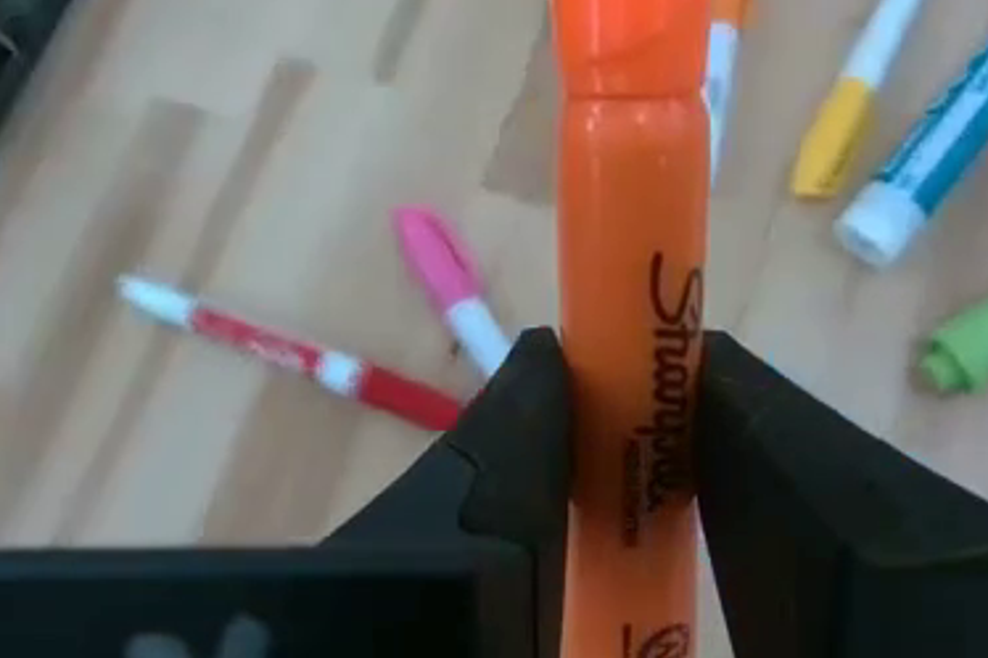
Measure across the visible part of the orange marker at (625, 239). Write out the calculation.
Real span ≈ 1.5 cm
Opposite edges: (558, 239), (706, 239)
Span in the image = 706 − 558 = 148 px
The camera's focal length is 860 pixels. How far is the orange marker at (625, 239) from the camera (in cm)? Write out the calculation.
Distance from the camera = focal length × real span ÷ span in the image = 860 × 1.5 ÷ 148 = 8.7 cm
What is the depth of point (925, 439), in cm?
21.7
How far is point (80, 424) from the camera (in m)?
0.265
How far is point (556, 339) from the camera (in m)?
0.102
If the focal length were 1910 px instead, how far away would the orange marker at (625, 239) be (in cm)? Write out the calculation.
Distance from the camera = focal length × real span ÷ span in the image = 1910 × 1.5 ÷ 148 = 19.4 cm
